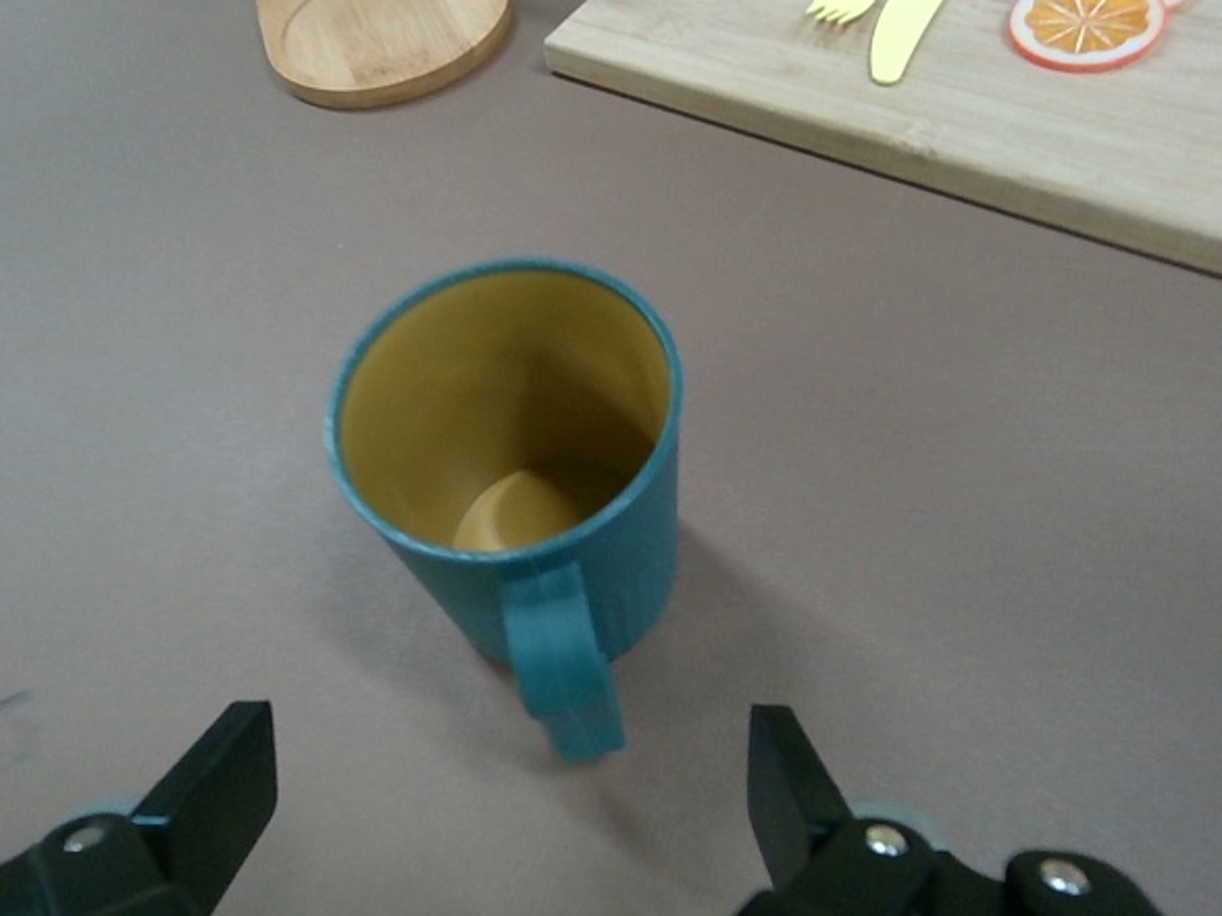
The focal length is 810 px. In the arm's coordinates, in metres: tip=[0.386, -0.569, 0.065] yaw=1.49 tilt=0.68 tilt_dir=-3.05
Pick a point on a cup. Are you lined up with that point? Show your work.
Cup: pixel (502, 425)
Where the gripper would land, going straight down: (563, 809)
Offset right in the image ≈ -0.013 m
Offset up in the image ≈ 0.107 m
Image right, in the arm's axes = (cos(yaw), sin(yaw)) = (cos(1.49), sin(1.49)) = (0.081, 0.997)
Image up, in the arm's axes = (-sin(yaw), cos(yaw)) = (-0.997, 0.081)
Move = offset right × image right + offset up × image up = -0.013 × (0.081, 0.997) + 0.107 × (-0.997, 0.081) = (-0.108, -0.004) m
New position = tip + move = (0.386, -0.569) + (-0.108, -0.004) = (0.278, -0.573) m
Distance to move = √((-0.108)² + (-0.004)²) = 0.108 m
Lined up (within 0.02 m)? 0.108 ≥ 0.02, so no
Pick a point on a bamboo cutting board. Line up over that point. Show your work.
Bamboo cutting board: pixel (702, 30)
Where the gripper would land, going straight down: (563, 809)
Offset right in the image ≈ 0.074 m
Offset up in the image ≈ 0.338 m
Image right, in the arm's axes = (cos(yaw), sin(yaw)) = (cos(1.49), sin(1.49)) = (0.081, 0.997)
Image up, in the arm's axes = (-sin(yaw), cos(yaw)) = (-0.997, 0.081)
Move = offset right × image right + offset up × image up = 0.074 × (0.081, 0.997) + 0.338 × (-0.997, 0.081) = (-0.331, 0.101) m
New position = tip + move = (0.386, -0.569) + (-0.331, 0.101) = (0.055, -0.468) m
Distance to move = √((-0.331)² + 0.101²) = 0.346 m
Lined up before the move (within 0.02 m)? 0.346 ≥ 0.02, so no
